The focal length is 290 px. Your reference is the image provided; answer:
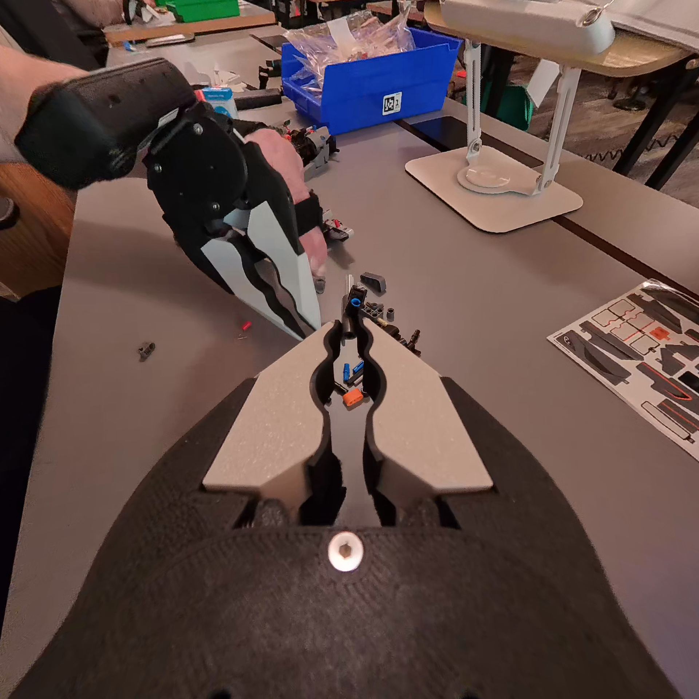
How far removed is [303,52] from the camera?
21.23 inches

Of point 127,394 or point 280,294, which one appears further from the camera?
point 280,294

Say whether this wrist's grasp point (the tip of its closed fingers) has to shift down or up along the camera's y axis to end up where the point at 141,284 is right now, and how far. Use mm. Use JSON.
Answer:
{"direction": "up", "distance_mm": 60}

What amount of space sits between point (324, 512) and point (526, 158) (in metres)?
0.59

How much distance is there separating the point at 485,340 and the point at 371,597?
10.34 inches

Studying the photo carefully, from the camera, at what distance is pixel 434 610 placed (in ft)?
0.14

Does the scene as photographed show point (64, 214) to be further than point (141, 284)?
Yes

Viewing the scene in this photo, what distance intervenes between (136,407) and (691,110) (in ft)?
14.68

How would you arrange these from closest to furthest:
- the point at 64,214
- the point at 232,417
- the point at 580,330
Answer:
the point at 232,417 < the point at 580,330 < the point at 64,214

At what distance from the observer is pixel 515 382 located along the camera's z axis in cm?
24.5

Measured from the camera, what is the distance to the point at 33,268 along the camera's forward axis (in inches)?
25.21

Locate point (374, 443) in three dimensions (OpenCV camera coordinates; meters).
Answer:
(0.006, 0.023, 0.073)

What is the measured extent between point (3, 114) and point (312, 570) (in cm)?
42.3

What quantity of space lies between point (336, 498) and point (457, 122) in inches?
27.74

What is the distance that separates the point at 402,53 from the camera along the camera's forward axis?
0.51 metres

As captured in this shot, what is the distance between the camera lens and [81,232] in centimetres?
40.4

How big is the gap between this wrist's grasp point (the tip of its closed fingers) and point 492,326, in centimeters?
18.7

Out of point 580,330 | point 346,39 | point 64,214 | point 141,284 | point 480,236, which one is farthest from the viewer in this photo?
point 64,214

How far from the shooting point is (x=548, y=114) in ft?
8.23

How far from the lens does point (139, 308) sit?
31.4cm

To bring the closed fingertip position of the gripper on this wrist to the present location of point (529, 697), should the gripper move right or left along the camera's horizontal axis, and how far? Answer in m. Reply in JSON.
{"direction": "right", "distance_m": 0.022}

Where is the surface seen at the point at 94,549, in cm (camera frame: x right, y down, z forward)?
(-16.4, 12.8, 18.8)

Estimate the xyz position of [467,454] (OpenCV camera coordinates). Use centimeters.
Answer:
(2.8, 2.5, 7.0)

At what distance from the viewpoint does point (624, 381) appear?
9.48 inches

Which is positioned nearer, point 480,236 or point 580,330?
point 580,330

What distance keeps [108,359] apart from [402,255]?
1.062 ft

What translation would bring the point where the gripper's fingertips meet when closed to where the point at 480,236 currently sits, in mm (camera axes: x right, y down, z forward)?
(162, -125, 212)
